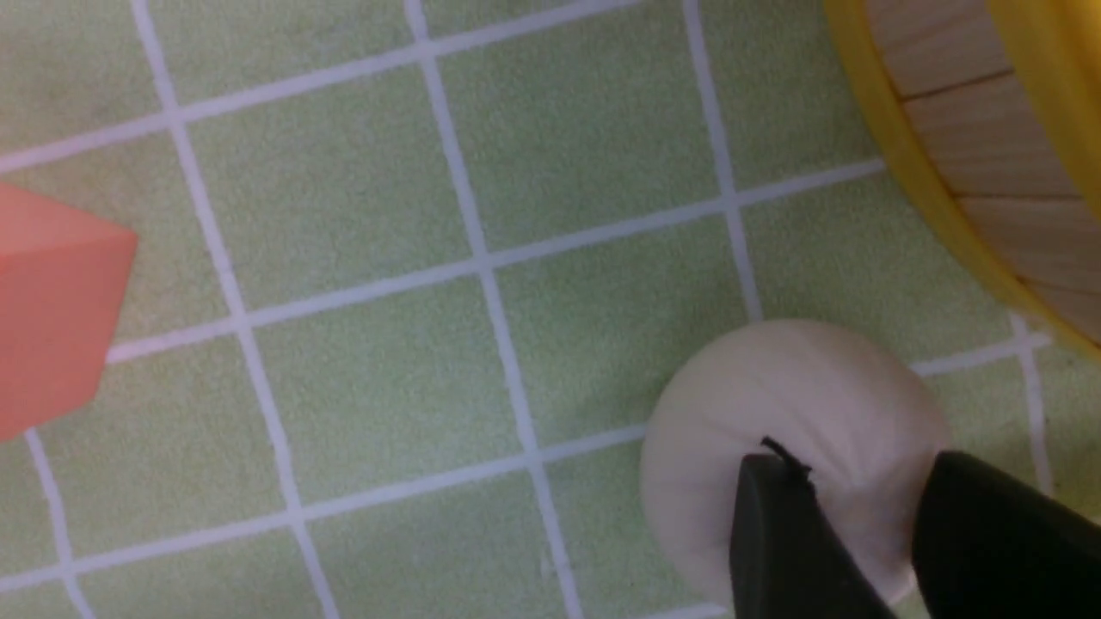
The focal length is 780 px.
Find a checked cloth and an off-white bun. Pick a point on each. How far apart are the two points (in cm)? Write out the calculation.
Checked cloth: at (344, 361), depth ≈ 15.4 cm
Off-white bun: at (774, 404), depth ≈ 12.1 cm
Offset in the image plane ≈ 7.6 cm
Depth offset = 15.4 − 12.1 = 3.3 cm
Straight-line distance = √(offset in the image plane² + depth offset²) = √(7.6² + 3.3²) = 8.3 cm
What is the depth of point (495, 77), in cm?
14.5
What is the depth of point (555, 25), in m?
0.144
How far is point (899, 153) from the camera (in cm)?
13.7
